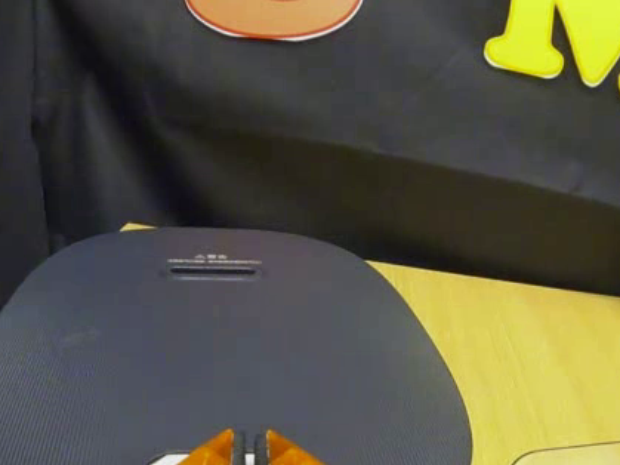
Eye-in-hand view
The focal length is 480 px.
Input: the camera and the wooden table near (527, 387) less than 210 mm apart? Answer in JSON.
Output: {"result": false}
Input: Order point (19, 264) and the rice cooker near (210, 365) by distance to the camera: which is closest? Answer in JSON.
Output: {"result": "rice cooker near (210, 365)"}
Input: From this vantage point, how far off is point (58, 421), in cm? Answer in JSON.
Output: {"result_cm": 13.0}
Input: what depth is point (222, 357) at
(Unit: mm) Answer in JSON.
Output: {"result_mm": 176}
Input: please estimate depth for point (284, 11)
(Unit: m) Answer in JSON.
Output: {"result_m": 0.583}
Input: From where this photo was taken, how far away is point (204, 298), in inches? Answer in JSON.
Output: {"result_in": 8.2}
